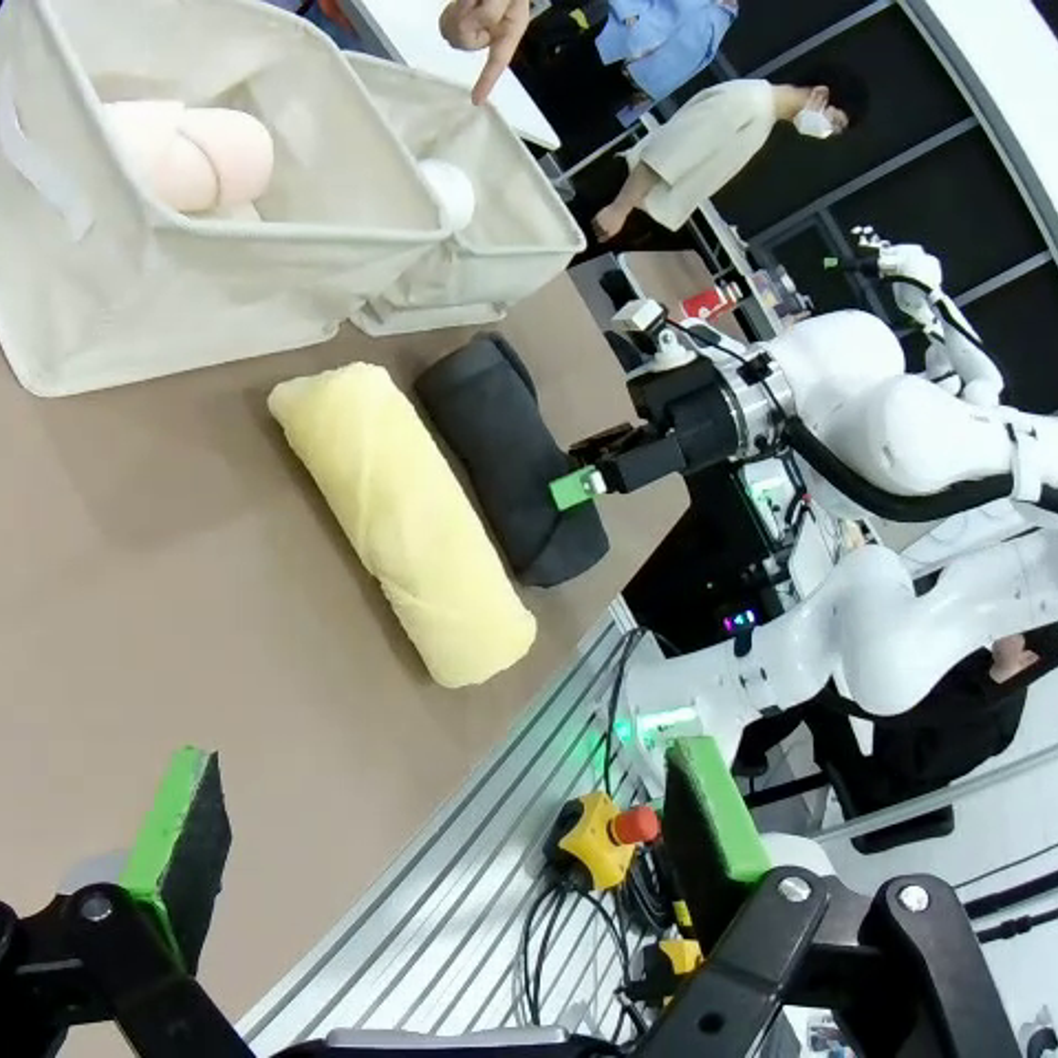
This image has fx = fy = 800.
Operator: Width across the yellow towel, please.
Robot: 7.8 centimetres
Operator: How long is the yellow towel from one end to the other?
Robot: 21.1 centimetres
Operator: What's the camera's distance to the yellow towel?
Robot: 48.2 centimetres
